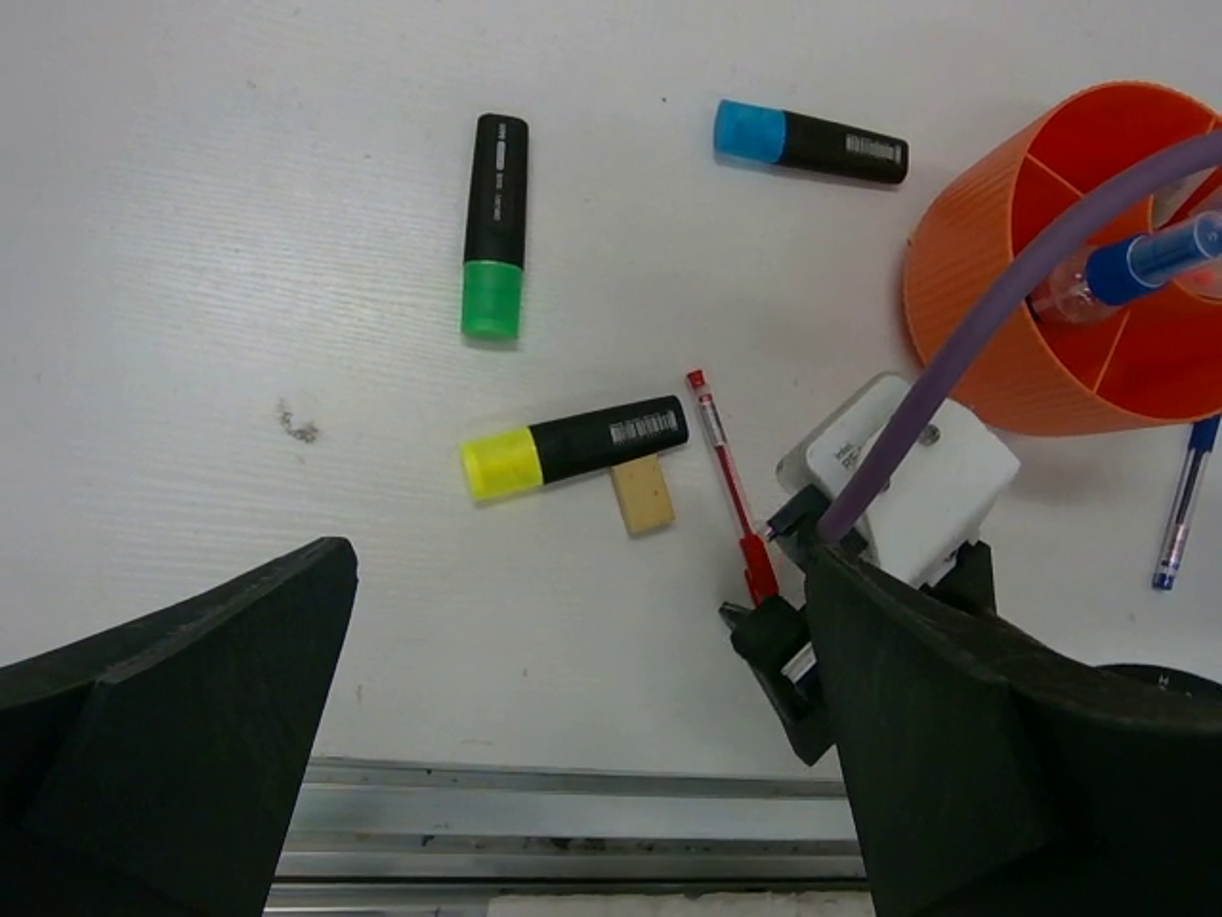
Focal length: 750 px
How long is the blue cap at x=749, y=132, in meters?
0.036
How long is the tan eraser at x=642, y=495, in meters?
0.033
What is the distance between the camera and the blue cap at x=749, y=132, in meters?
0.363
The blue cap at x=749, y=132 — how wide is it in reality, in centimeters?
2.5
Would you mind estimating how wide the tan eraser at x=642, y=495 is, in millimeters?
23
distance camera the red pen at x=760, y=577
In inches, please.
14.1
